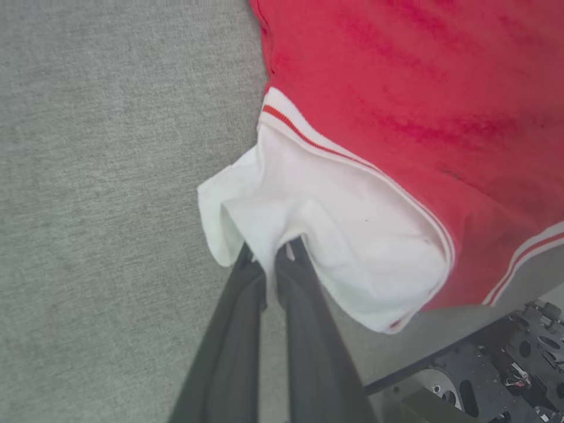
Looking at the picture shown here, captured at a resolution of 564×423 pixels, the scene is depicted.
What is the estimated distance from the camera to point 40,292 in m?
0.123

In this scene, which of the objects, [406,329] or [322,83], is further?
[406,329]

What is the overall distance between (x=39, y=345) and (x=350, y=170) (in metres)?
0.160

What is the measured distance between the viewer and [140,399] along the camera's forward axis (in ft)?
0.440

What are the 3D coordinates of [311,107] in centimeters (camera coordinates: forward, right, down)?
(14.6, 1.5, -5.3)

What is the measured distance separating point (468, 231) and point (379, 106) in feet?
0.282

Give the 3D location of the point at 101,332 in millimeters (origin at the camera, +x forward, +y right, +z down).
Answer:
(130, -82, 55)

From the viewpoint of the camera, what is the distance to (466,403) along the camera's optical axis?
0.417 meters

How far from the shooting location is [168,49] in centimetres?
13.8

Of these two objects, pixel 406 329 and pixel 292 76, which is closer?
pixel 292 76

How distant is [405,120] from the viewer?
159 mm

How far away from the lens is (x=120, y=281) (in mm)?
131

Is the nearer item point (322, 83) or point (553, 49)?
point (322, 83)

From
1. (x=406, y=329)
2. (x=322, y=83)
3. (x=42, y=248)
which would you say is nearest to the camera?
(x=42, y=248)

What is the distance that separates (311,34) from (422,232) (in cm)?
11.6

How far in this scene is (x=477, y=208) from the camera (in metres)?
0.160

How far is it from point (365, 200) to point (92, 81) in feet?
0.456

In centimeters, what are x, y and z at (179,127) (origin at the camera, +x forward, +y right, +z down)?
(13.7, -4.9, -4.0)

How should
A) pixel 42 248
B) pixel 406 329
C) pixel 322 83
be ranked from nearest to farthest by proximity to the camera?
pixel 42 248 → pixel 322 83 → pixel 406 329

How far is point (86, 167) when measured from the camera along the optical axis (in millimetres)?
128

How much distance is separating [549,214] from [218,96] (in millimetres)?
220

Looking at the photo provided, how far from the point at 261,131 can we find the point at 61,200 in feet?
0.310

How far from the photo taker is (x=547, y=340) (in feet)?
1.370
